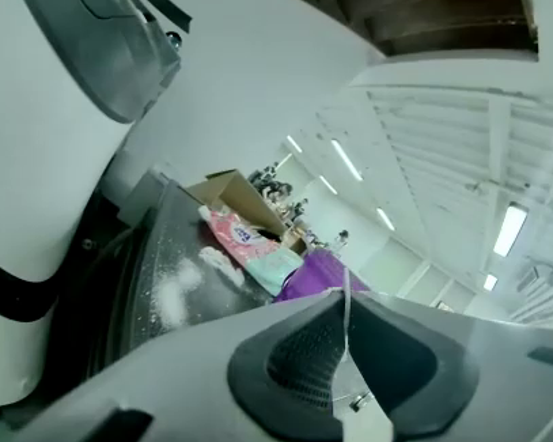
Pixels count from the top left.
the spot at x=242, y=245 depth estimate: 49.4 centimeters
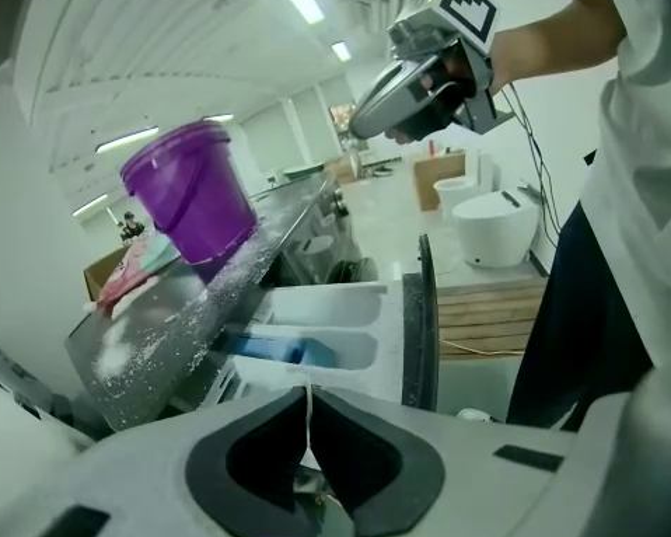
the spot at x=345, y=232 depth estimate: 46.1 centimeters
